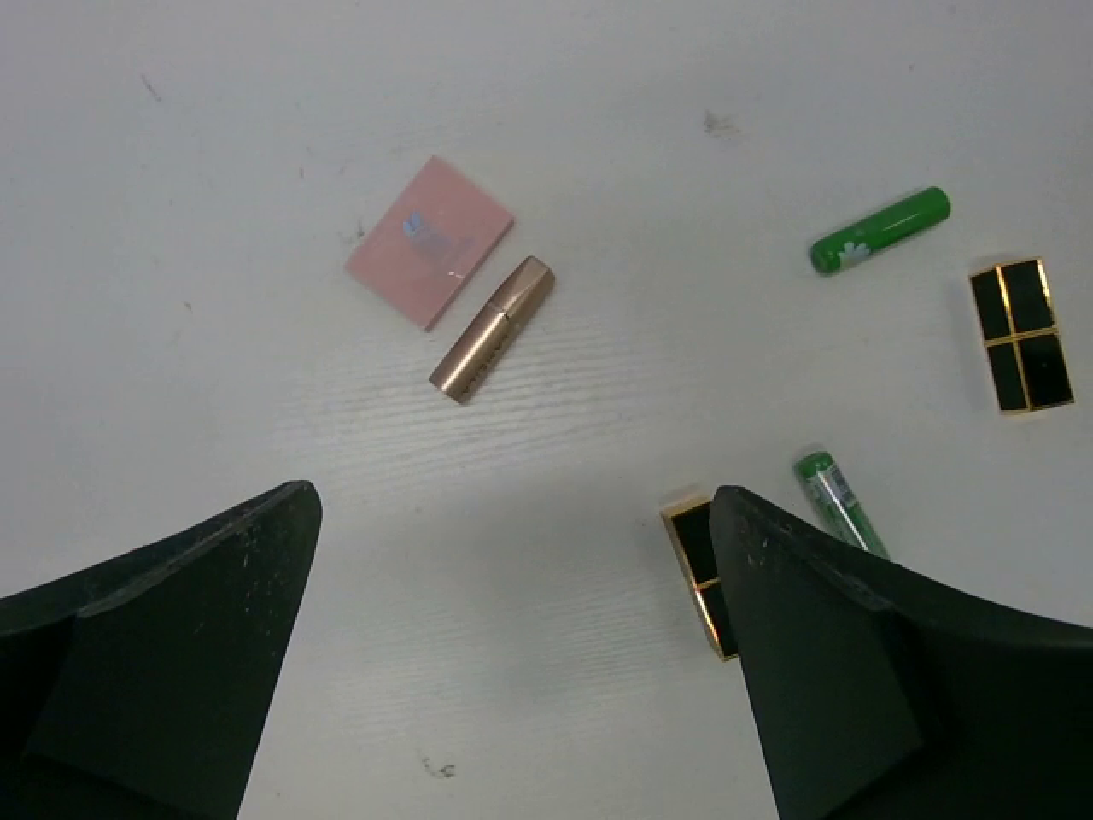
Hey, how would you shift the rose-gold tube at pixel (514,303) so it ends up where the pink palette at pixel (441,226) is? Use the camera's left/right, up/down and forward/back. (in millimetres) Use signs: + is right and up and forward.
(-36, 39, 7)

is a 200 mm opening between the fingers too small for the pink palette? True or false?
False

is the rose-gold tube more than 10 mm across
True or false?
True

